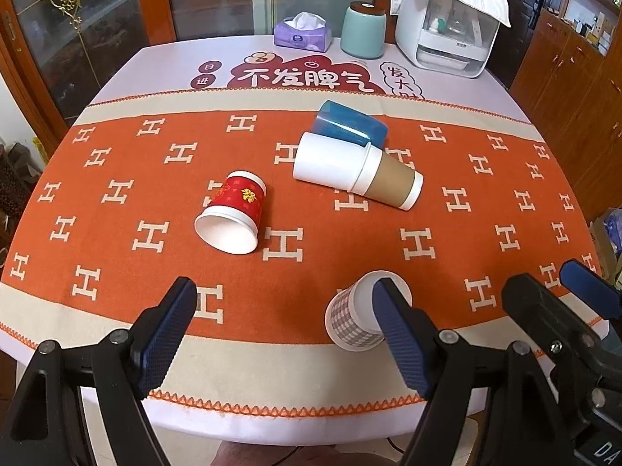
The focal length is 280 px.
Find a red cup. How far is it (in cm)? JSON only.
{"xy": [229, 222], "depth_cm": 30.3}
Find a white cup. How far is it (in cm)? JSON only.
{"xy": [326, 161], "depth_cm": 34.8}
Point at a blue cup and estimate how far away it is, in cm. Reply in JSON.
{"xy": [341, 123], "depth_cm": 38.8}
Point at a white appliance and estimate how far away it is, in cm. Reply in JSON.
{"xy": [451, 15], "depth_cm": 49.7}
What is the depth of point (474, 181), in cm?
40.4
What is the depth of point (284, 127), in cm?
46.4
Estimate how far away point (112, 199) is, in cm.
37.7
